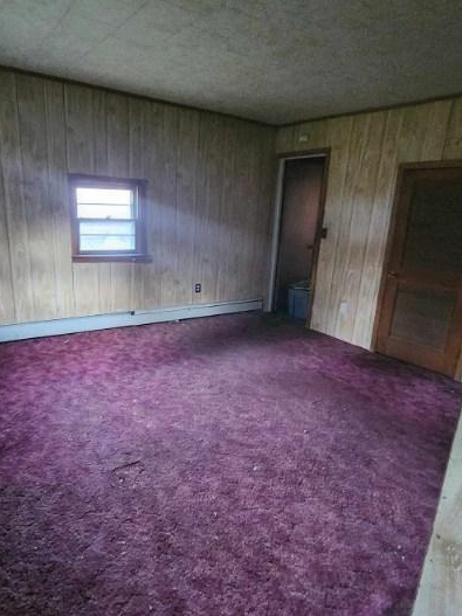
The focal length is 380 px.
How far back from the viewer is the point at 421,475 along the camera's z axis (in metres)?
2.30

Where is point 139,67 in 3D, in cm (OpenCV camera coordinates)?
(-78, -201, 310)

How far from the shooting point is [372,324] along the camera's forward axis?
14.0 feet

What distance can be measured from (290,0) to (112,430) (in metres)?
2.70

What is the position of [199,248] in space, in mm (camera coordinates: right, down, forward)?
(-425, -753, 4781)

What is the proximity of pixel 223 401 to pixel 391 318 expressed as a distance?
84.9 inches

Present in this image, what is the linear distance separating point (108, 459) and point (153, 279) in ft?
8.76

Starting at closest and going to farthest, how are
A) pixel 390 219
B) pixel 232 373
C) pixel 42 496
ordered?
pixel 42 496
pixel 232 373
pixel 390 219

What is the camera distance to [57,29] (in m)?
2.45

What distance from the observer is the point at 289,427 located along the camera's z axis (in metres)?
2.66

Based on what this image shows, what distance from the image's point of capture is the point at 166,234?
14.6ft

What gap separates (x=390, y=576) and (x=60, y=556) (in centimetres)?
135

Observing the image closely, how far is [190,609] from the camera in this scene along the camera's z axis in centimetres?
137

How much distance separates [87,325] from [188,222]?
1.73 meters

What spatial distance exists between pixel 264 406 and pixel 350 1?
2.53 m

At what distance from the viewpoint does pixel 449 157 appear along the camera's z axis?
11.8ft

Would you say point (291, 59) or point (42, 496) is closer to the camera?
point (42, 496)

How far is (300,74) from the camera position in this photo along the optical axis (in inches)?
125

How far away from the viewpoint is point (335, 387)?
3.34m

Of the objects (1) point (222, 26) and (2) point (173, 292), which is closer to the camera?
(1) point (222, 26)

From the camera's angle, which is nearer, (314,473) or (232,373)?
(314,473)

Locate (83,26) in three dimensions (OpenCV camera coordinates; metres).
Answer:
(-0.98, -1.86, 2.41)

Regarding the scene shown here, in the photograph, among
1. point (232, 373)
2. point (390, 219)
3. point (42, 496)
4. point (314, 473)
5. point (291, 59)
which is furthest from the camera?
point (390, 219)
